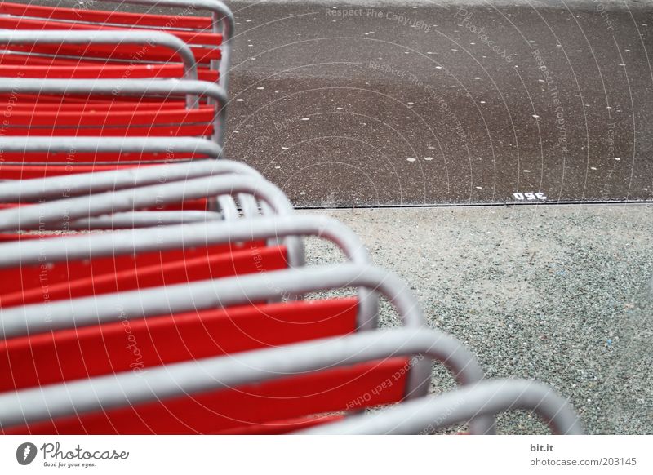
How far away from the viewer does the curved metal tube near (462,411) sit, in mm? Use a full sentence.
From where the picture was taken, the curved metal tube near (462,411) is about 1159 millimetres away.
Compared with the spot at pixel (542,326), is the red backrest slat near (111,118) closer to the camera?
Yes.
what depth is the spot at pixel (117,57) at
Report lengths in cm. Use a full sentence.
The spot at pixel (117,57) is at a depth of 217 centimetres.
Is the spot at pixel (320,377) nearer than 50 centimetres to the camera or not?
No.
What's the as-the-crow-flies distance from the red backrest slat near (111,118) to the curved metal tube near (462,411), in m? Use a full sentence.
distance from the red backrest slat near (111,118) to the curved metal tube near (462,411) is roughly 0.88 metres
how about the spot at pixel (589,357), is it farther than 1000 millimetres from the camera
Yes.
